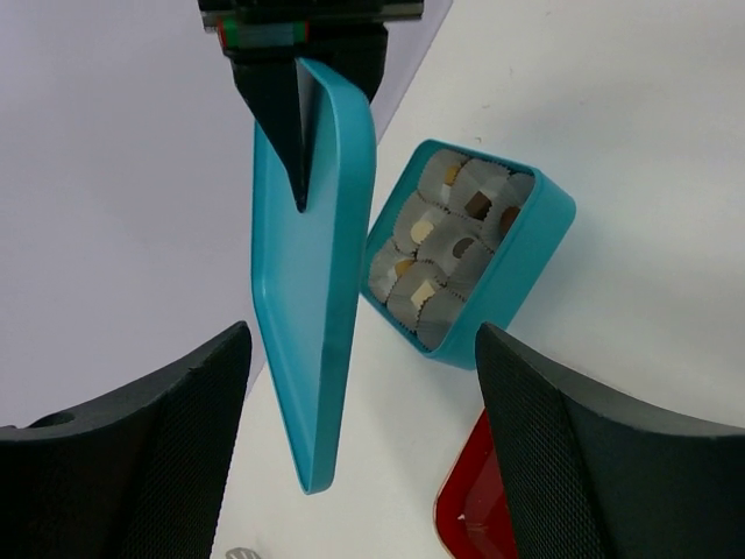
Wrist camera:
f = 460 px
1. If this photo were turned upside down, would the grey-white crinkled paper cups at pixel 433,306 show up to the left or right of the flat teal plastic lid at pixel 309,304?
left
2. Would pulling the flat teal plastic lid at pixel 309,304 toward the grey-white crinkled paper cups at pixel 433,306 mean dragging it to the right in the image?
yes
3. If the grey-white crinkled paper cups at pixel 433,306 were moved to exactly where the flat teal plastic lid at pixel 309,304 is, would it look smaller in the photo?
no
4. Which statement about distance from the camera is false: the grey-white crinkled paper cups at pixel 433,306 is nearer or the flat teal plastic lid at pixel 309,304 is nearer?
the grey-white crinkled paper cups is nearer
